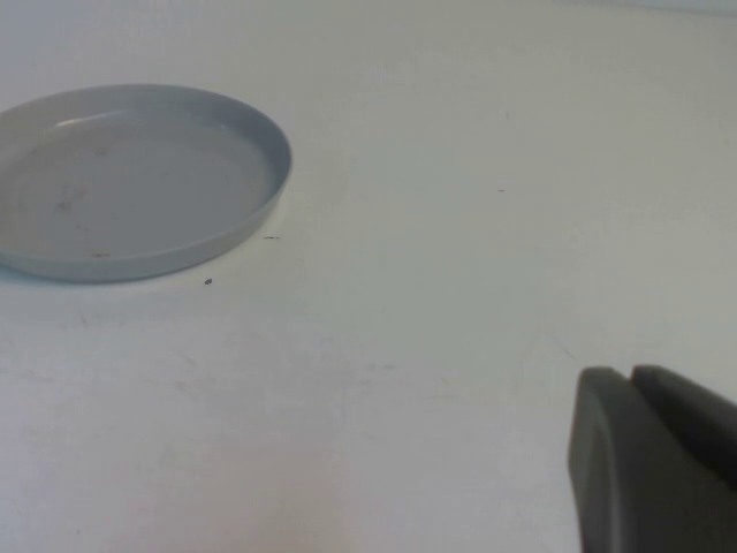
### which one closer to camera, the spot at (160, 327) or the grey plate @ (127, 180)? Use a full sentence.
For the spot at (160, 327) versus the grey plate @ (127, 180), closer to the camera is the spot at (160, 327).

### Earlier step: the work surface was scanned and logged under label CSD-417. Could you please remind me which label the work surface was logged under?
It was CSD-417.

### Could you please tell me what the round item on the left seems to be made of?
It seems to be made of plastic, though it could be painted metal.

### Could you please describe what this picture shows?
A shallow, round grey dish sits on a scuffed white surface at the left, with part of a dark gripper visible at the lower right.

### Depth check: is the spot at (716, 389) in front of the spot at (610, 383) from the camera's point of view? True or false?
False

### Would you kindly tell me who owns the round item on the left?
Sorry, I can't tell from the photo.

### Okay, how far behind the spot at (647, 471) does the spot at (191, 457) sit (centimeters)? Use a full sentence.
Along the optical axis, the spot at (191, 457) is offset behind the spot at (647, 471) by 18.6 cm.

